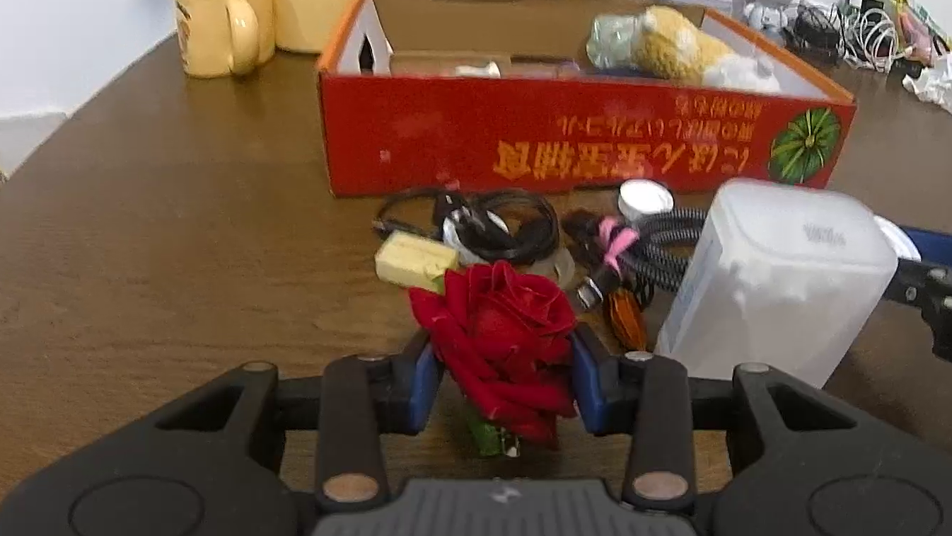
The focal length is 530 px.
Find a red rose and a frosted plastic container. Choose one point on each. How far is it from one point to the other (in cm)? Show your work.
Red rose: at (497, 326), depth ≈ 13.3 cm
Frosted plastic container: at (788, 272), depth ≈ 13.0 cm
Difference in the image plane ≈ 8.1 cm
Depth difference = 13.3 - 13.0 = 0.3 cm
Total distance = √(difference in the image plane² + depth difference²) = √(8.1² + 0.3²) = 8.1 cm
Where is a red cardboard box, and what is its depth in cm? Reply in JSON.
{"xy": [544, 127], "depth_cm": 26.3}
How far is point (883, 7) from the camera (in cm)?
72.6
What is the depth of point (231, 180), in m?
0.28
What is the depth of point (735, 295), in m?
0.14
